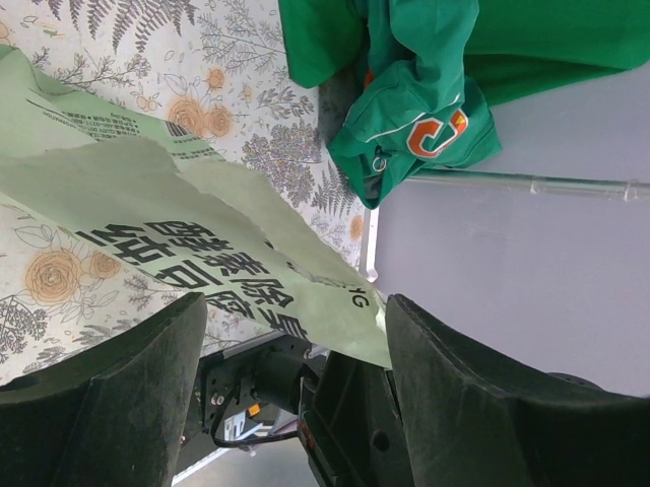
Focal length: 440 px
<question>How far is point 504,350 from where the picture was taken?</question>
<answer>approx. 27.3 in</answer>
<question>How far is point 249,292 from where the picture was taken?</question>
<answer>approx. 7.3 in</answer>
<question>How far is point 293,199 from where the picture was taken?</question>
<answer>approx. 21.4 in</answer>
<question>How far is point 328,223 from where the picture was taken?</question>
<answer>approx. 24.6 in</answer>
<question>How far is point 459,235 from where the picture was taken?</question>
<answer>approx. 27.9 in</answer>
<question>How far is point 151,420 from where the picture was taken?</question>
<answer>approx. 3.7 in</answer>
